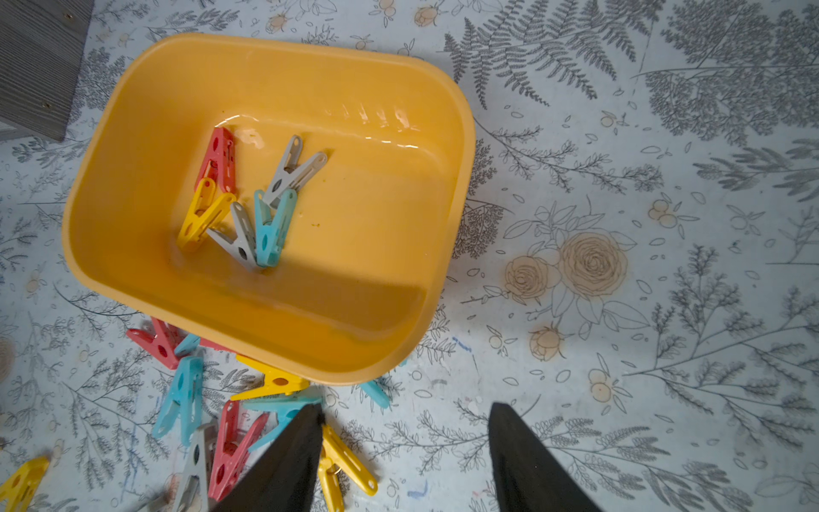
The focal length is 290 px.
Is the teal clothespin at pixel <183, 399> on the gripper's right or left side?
Left.
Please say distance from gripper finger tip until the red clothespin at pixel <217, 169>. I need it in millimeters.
240 mm.
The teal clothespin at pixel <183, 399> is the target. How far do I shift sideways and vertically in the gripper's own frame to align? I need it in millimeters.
Left 161 mm / down 91 mm.
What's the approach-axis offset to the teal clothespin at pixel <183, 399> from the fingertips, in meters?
0.078 m.
